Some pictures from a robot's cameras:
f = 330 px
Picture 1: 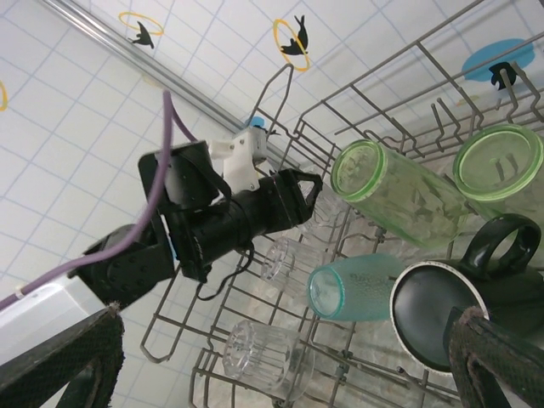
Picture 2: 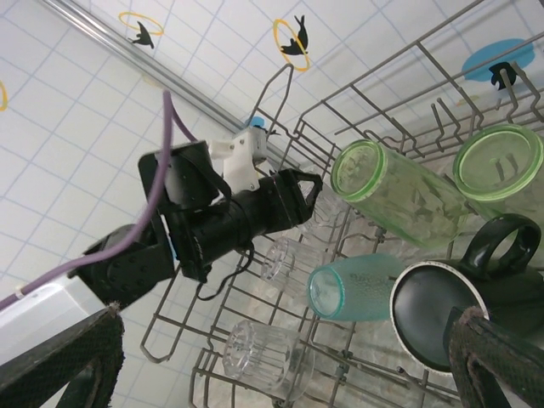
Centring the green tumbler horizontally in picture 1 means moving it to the left.
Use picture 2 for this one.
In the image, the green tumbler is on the right.
